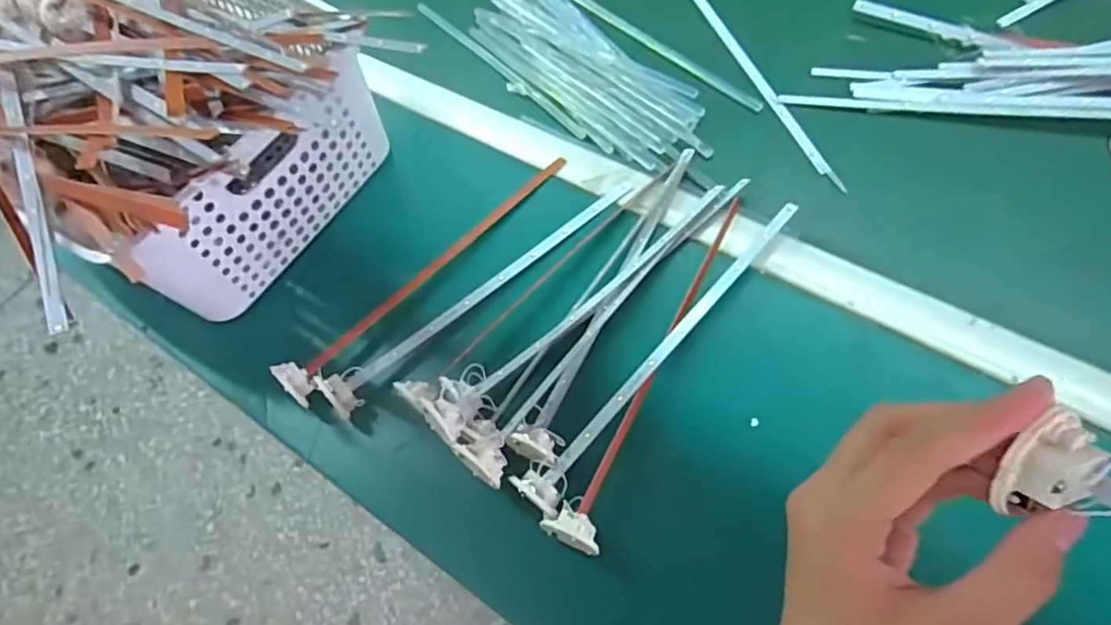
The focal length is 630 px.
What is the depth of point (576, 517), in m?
0.421
